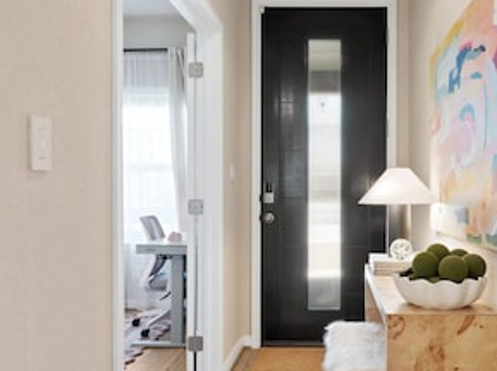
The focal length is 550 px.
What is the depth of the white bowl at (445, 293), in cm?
165.8
